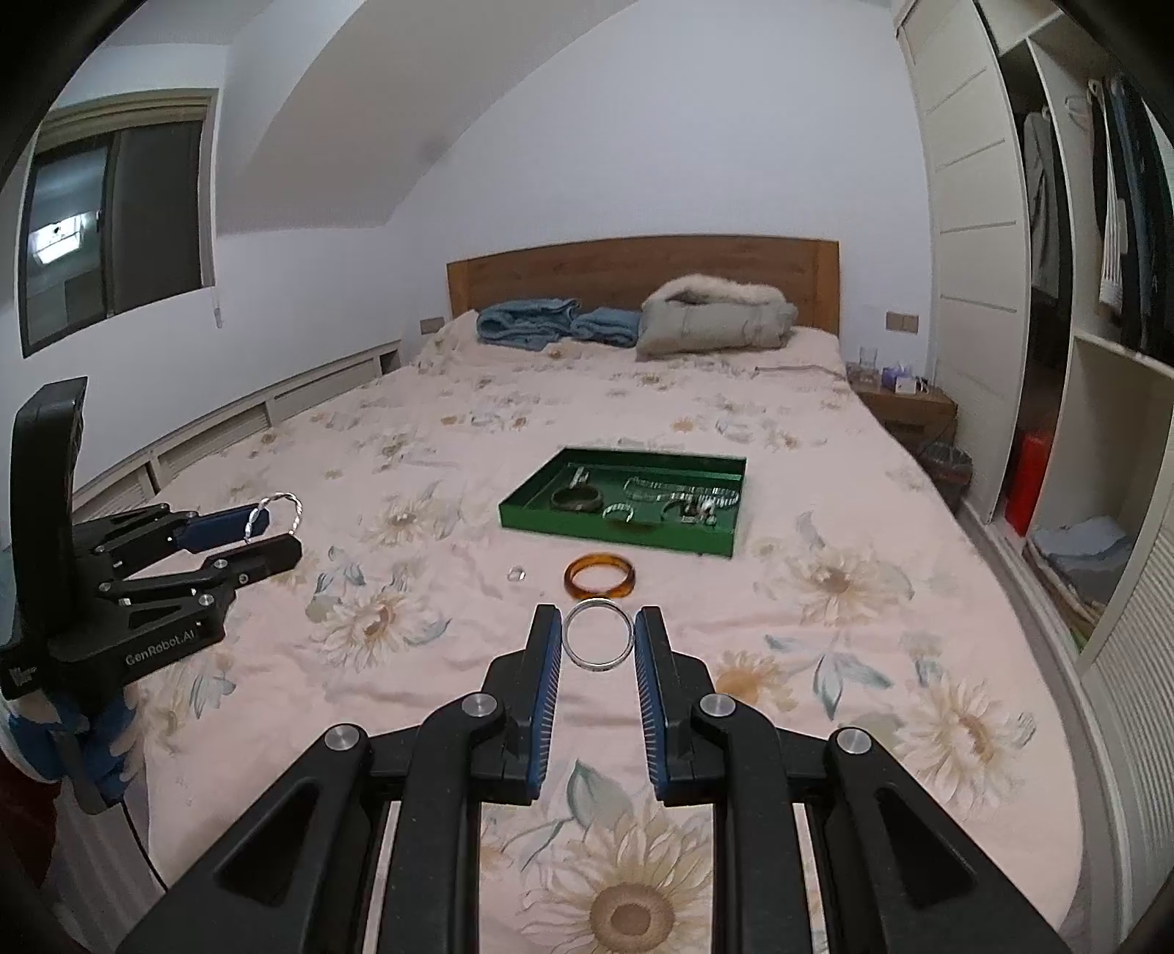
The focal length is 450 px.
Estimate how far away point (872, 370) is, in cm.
159.0
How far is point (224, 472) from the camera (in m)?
0.893
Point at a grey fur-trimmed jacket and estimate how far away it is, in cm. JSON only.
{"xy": [715, 313], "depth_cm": 140.5}
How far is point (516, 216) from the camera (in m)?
1.875
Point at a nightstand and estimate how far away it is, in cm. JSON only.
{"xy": [905, 409], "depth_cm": 140.7}
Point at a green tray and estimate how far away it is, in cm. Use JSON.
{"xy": [534, 522], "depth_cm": 57.1}
